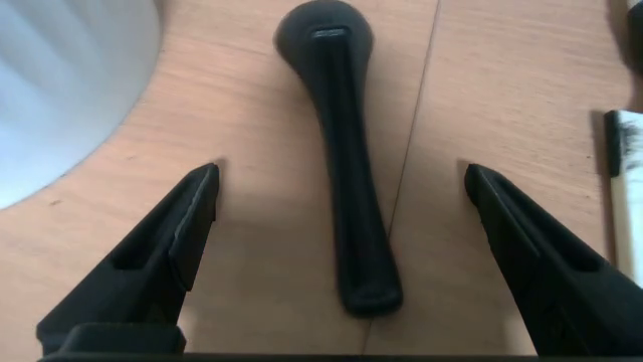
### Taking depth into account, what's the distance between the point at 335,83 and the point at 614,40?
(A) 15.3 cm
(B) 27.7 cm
(A) 15.3 cm

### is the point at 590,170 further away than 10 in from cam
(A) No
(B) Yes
(A) No

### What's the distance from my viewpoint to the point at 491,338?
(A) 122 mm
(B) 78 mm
(A) 122 mm

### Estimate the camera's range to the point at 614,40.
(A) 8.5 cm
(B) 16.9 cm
(B) 16.9 cm

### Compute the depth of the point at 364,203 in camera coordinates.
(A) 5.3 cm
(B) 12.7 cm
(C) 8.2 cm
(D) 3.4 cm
(B) 12.7 cm

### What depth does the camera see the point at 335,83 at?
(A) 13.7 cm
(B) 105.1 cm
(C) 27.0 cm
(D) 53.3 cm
(A) 13.7 cm

